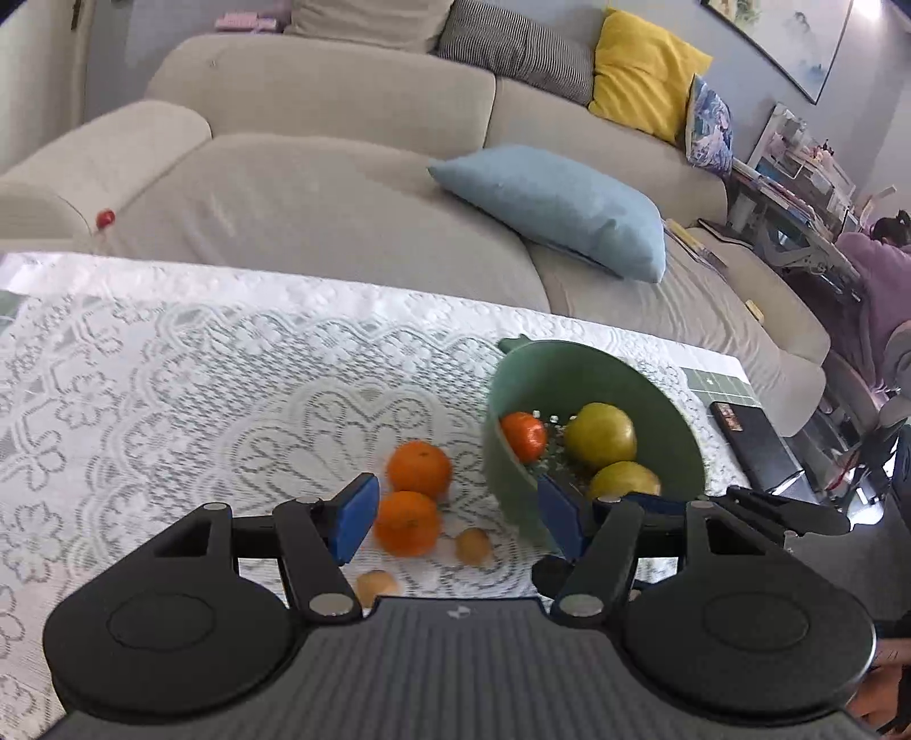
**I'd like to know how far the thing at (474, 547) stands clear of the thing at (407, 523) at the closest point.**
Roughly 17mm

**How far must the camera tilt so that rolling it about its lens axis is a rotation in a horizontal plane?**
Roughly 50 deg

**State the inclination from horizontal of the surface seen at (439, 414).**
Roughly 0 deg

